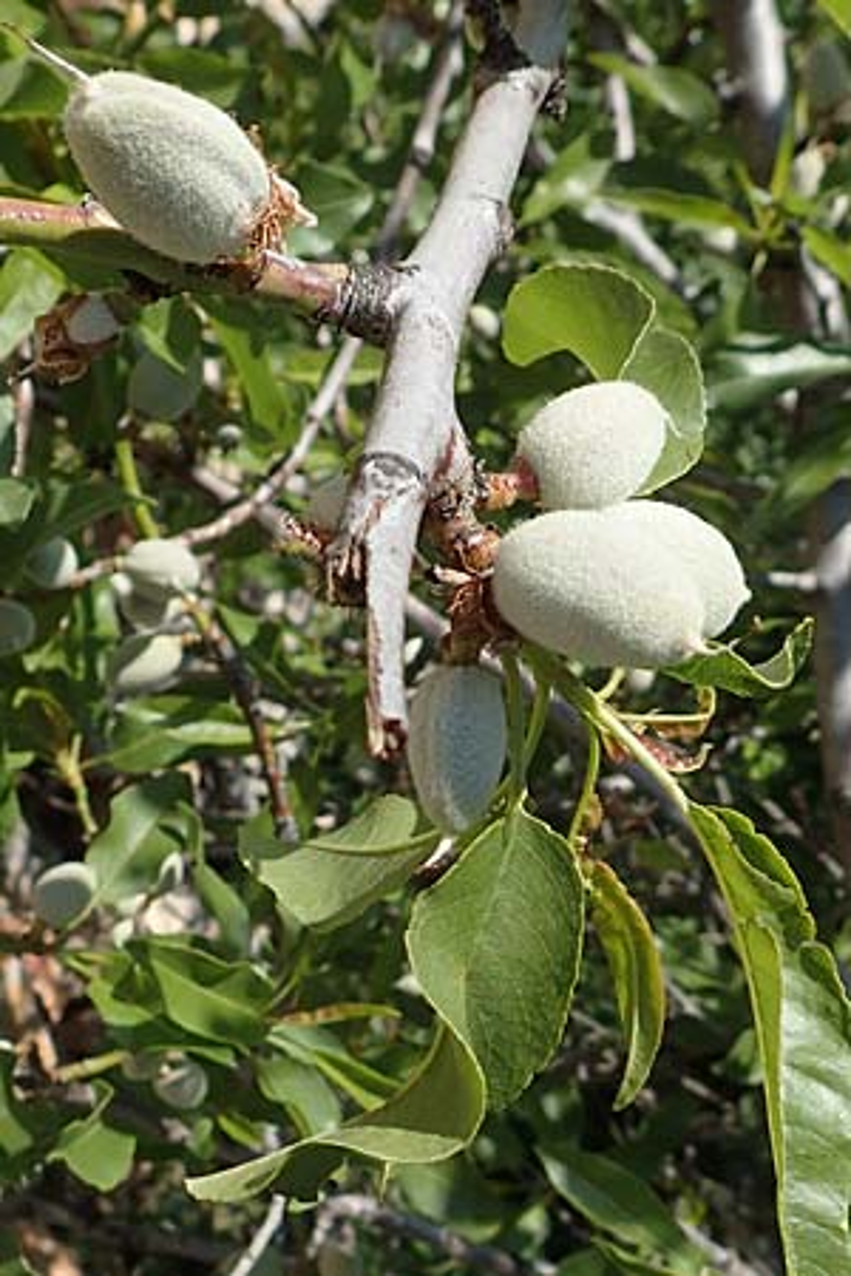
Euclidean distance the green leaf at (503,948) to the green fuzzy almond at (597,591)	0.048 m
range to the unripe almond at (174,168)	0.347 m
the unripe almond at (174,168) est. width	0.018 m
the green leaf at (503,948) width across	0.021 m
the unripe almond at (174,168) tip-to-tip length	0.032 m
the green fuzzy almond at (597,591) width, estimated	0.018 m
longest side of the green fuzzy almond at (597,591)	0.025 m
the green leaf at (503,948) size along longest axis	0.035 m
